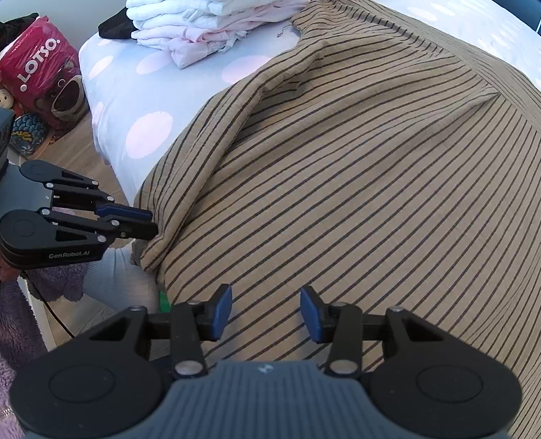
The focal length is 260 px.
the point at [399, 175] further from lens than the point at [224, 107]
No.
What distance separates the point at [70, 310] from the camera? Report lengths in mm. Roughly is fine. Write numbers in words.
Seven hundred eighty-four millimetres.
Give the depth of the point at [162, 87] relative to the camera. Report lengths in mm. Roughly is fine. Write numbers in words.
Three hundred ten millimetres.
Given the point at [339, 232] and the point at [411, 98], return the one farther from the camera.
The point at [411, 98].
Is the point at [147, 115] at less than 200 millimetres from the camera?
No.
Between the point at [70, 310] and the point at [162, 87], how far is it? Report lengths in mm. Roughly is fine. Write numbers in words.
Nine hundred eighty millimetres.
